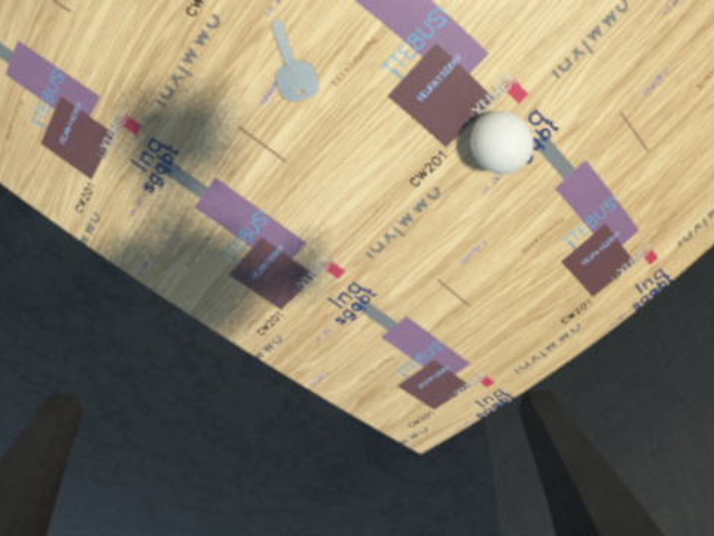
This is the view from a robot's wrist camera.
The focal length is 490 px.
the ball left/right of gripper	right
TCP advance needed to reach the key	235 millimetres
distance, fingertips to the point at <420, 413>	384 millimetres
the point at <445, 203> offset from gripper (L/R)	right by 103 millimetres
